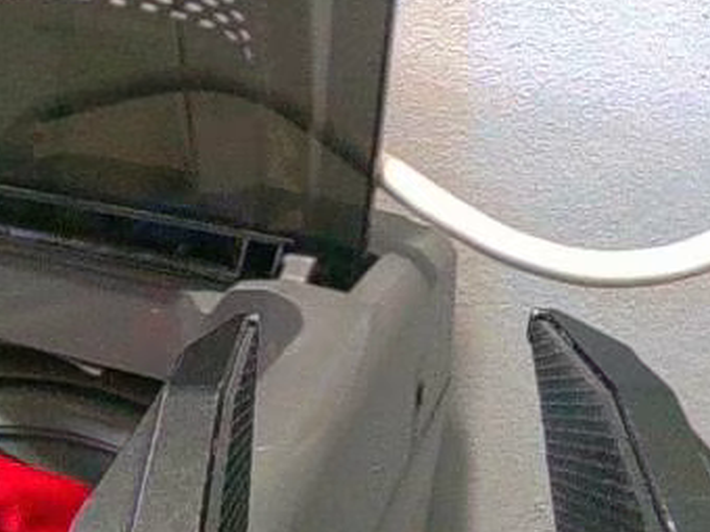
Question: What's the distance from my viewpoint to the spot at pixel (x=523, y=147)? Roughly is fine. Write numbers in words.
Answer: fifty-four centimetres

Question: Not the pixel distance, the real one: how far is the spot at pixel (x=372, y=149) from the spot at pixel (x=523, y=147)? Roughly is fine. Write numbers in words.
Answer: sixteen centimetres

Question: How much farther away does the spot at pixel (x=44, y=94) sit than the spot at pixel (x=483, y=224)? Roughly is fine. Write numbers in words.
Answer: nine centimetres

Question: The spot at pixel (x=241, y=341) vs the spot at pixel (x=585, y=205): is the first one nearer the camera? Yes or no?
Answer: yes

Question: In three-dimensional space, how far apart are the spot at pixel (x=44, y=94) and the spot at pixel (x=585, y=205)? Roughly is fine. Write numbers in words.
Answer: thirty-four centimetres

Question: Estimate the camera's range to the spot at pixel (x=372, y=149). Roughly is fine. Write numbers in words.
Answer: forty-one centimetres

